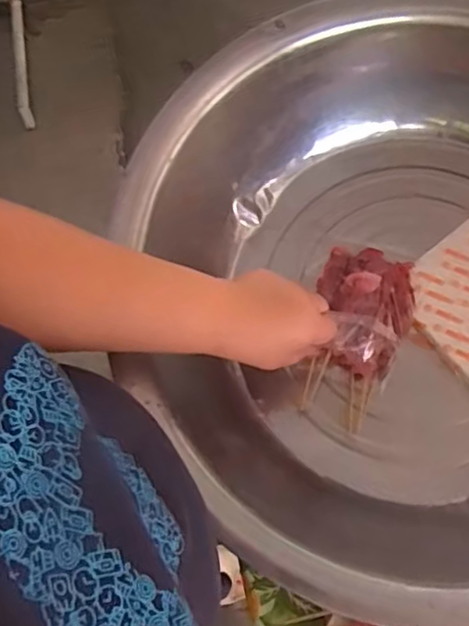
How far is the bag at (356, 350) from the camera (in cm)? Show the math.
Edge pixels: (375, 248), (349, 431)
Real size ≈ 19.6 cm
Size in the image = √((375 − 349)² + (431 − 248)²) = 185 px
Focal length ≈ 600 px
Depth = focal length × real size ÷ size in the image = 600 × 19.6 ÷ 185 = 63.6 cm
